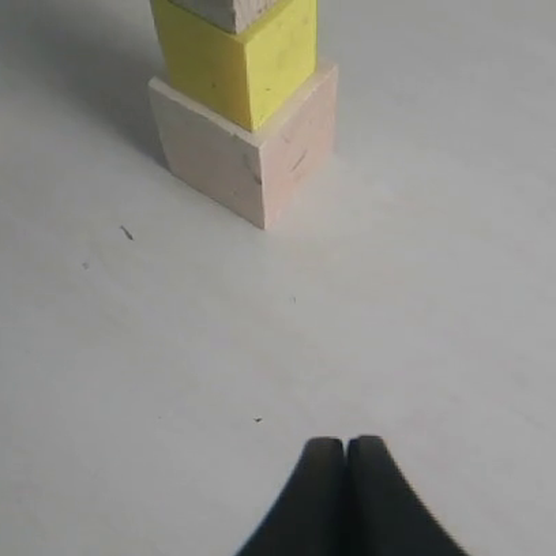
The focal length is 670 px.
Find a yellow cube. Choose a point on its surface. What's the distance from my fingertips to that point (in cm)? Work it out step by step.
Where the fingertips would meet: pixel (346, 490), depth ≈ 12.0 cm
Yellow cube: pixel (244, 75), depth ≈ 33.1 cm
Forward = object depth - fingertip depth = 33.1 - 12.0 = 21.1 cm
Right of the fingertips ≈ -4.7 cm
Down from the fingertips ≈ -14.5 cm
Straight-line distance = √(forward² + right² + down²) = √(21.1² + (-4.7)² + (-14.5)²) = 26.0 cm
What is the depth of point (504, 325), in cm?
41.0
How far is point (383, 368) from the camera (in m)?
0.39
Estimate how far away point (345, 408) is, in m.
0.38
